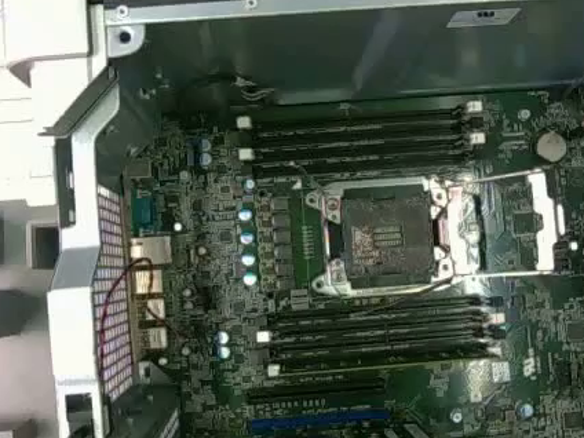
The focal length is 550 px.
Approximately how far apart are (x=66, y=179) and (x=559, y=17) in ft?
0.748

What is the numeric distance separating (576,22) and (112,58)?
0.686 ft

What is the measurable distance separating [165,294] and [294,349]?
0.293ft

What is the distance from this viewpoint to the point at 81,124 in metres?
0.223

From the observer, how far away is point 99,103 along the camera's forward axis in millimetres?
225

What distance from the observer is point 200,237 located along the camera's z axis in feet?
1.168

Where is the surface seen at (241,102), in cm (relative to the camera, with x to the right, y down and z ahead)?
(-3.3, -7.5, 35.8)

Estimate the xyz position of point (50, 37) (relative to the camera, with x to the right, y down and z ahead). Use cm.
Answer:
(-9.4, -7.0, 21.1)

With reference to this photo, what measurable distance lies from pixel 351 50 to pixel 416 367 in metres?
0.204

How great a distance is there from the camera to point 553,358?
0.362 meters

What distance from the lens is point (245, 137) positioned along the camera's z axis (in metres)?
0.350

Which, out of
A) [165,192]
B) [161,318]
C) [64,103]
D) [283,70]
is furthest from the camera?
[165,192]

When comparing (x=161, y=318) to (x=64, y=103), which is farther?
(x=161, y=318)

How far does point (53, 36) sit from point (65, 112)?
2.9cm

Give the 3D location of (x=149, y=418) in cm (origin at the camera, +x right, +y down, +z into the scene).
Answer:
(-7.5, 10.5, 27.9)

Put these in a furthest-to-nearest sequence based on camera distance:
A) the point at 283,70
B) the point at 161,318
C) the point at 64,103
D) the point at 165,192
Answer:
the point at 165,192 > the point at 161,318 > the point at 283,70 > the point at 64,103

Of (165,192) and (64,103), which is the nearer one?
(64,103)

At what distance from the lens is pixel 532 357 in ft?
1.185

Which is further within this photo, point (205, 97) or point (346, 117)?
point (346, 117)

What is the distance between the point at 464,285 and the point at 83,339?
252mm

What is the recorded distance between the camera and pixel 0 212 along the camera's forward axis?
0.363 metres

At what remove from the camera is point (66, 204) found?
0.723 ft

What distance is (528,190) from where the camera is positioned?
371 millimetres
